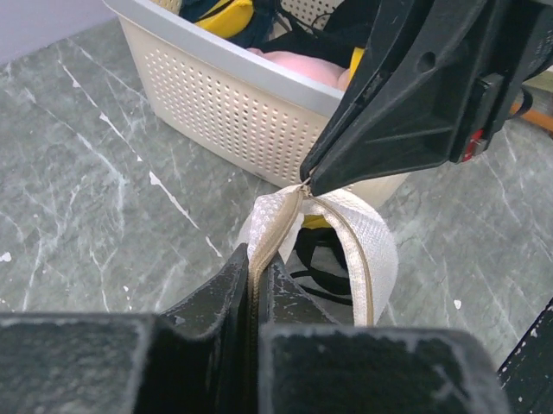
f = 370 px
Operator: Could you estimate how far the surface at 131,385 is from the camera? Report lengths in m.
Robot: approximately 0.031 m
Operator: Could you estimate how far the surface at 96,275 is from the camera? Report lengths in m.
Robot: approximately 0.399 m
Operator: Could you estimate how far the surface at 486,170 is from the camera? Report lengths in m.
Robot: approximately 0.516 m
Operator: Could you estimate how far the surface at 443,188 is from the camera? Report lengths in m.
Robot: approximately 0.495 m
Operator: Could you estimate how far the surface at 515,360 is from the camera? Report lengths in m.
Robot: approximately 0.402 m
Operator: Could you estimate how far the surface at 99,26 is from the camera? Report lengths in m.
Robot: approximately 0.567 m
